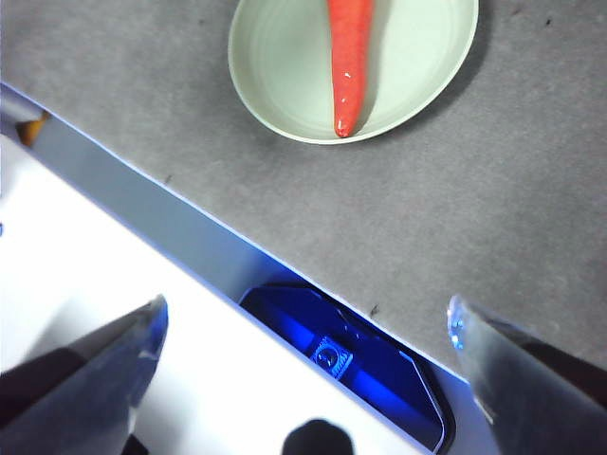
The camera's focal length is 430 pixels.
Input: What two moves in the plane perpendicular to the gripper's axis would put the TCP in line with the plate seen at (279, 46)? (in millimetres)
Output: Move 28 millimetres left and 83 millimetres up.
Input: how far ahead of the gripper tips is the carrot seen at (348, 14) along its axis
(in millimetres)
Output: It's 246 millimetres.
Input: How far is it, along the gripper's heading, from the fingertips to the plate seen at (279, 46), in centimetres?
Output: 29.9 centimetres.
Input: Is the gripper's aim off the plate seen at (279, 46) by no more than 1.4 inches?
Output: no
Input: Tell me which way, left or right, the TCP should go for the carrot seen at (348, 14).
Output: Right for the carrot seen at (348, 14).
